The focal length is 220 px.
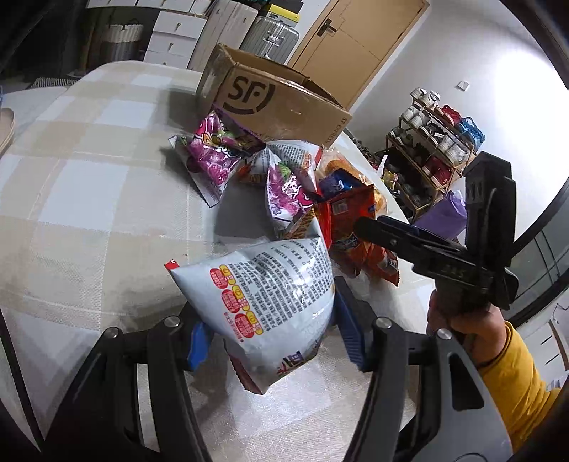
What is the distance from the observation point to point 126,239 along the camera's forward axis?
152 mm

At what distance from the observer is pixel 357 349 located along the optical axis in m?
0.073

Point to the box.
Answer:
(284, 103)

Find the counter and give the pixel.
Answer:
(89, 185)

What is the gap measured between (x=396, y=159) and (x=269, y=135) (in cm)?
218.3

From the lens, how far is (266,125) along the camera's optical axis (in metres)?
0.297

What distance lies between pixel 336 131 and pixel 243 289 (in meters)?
0.345

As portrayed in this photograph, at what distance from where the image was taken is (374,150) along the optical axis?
8.097 feet

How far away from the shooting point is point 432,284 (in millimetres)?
351

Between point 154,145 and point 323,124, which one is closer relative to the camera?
point 154,145

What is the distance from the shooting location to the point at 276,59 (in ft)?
5.327

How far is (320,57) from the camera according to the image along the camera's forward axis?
7.015 feet

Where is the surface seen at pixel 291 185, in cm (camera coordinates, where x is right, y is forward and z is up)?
(0.8, 19.8, 3.4)

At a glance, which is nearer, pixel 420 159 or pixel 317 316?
pixel 317 316

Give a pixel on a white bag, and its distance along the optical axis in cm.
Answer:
(270, 295), 8.7 cm

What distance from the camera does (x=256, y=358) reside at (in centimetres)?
8.0

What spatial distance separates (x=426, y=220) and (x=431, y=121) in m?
1.062

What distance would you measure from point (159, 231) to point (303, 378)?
0.179 metres

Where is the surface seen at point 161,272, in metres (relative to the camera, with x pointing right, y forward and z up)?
(-0.096, 0.152, -0.040)

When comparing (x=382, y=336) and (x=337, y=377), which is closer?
(x=382, y=336)
